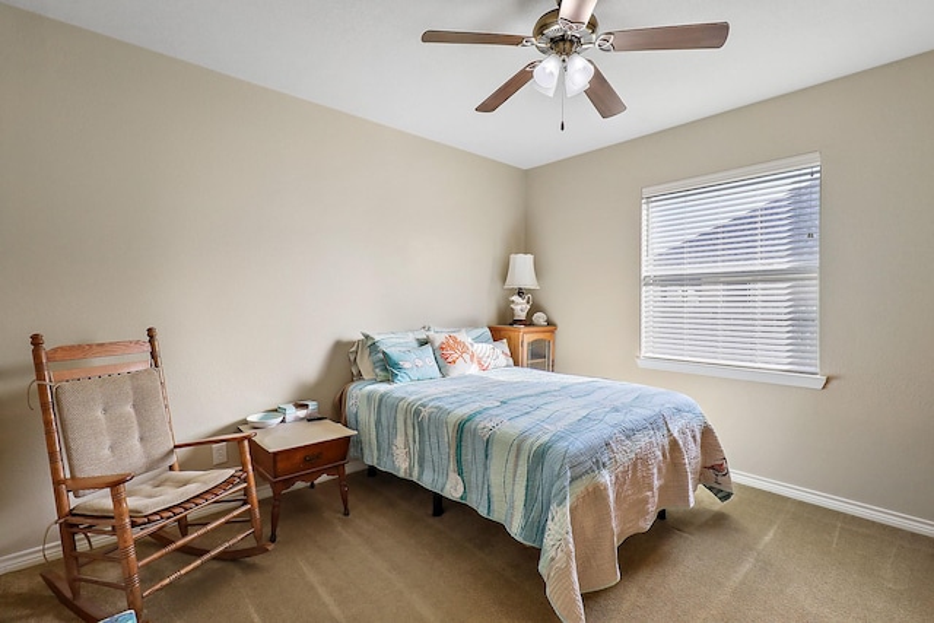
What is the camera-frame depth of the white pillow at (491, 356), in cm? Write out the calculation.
Edge pixels: (476, 357), (510, 352)
Actual size across the view ≈ 26.9 cm
Size in pixels = √((510 − 476)² + (357 − 352)²) = 34 px
Focal length ≈ 440 px
Depth = focal length × actual size / size in pixels = 440 × 26.9 / 34 = 348.1 cm
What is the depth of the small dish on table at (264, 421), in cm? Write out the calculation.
Edge pixels: (246, 422), (283, 416)
Actual size across the view ≈ 22.6 cm
Size in pixels = √((283 − 246)² + (422 − 416)²) = 37 px
Depth = focal length × actual size / size in pixels = 440 × 22.6 / 37 = 268.8 cm
